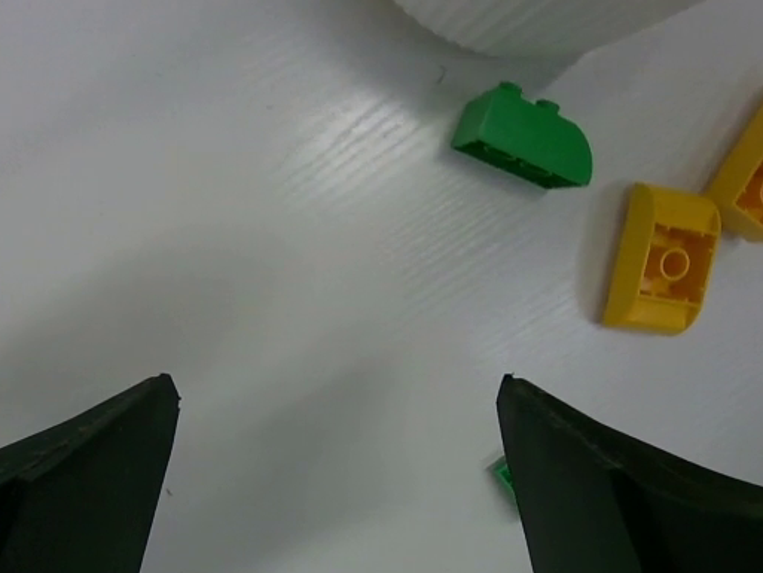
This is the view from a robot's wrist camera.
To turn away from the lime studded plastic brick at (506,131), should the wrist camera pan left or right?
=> left
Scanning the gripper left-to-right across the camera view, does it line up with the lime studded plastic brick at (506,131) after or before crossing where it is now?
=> after
